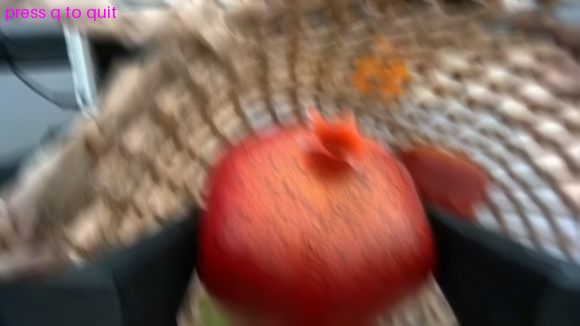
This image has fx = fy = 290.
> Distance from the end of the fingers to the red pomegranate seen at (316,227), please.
About 0.033 m from the red pomegranate seen at (316,227).
